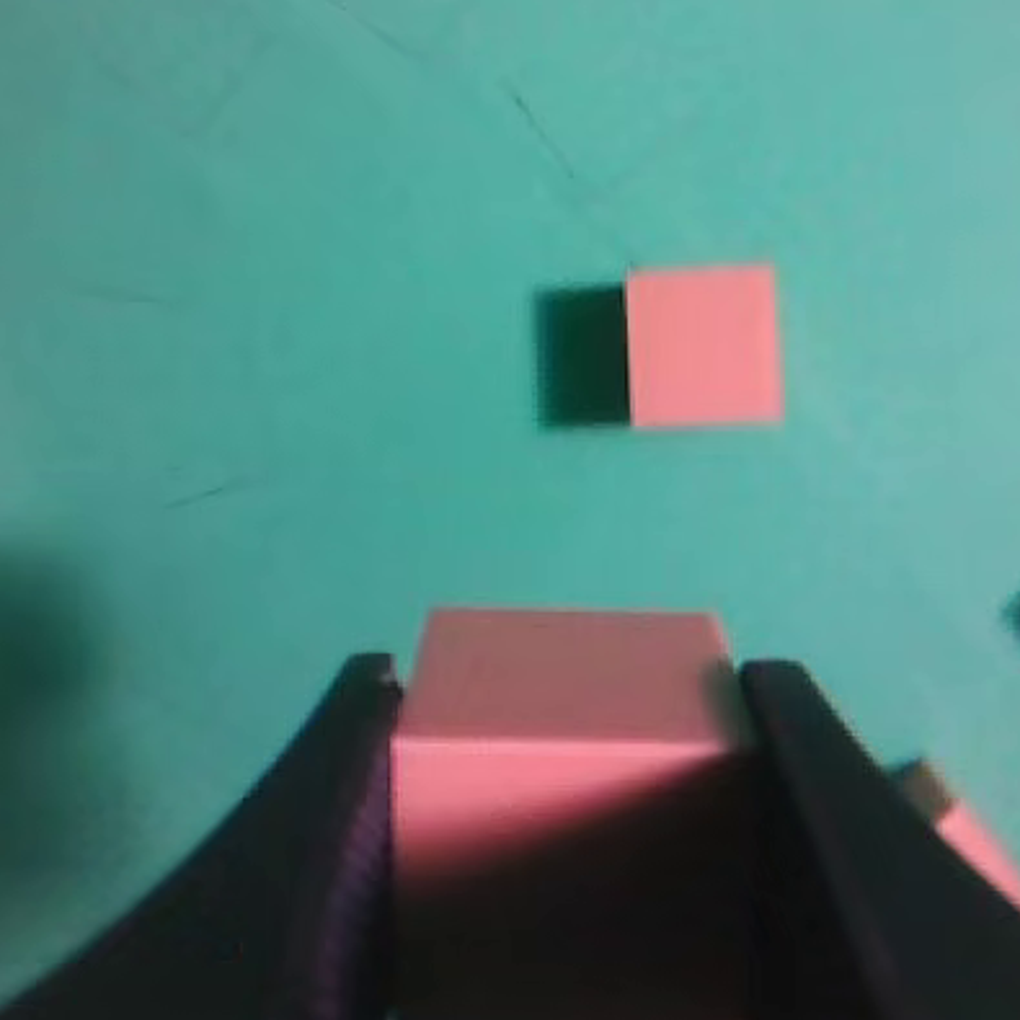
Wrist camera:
Operator: More than 7 cm wide: is that true of the cube at 703,324? (yes/no)
Robot: No
